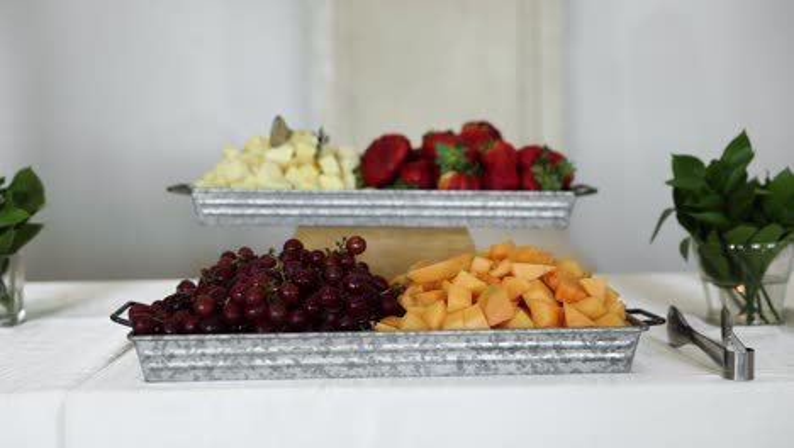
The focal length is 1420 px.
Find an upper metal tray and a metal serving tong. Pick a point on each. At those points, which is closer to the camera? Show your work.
Upper metal tray: at (385, 209), depth ≈ 185.3 cm
Metal serving tong: at (716, 352), depth ≈ 141.8 cm
Compare the depths: 141.8 < 185.3
Closer to the camera: metal serving tong
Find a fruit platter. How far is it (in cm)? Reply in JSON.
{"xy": [385, 318], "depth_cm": 143.0}
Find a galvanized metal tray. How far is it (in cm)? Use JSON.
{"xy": [385, 353], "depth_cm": 136.1}
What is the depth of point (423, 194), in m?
1.834
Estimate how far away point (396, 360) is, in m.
1.365
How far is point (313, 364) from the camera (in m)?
1.361
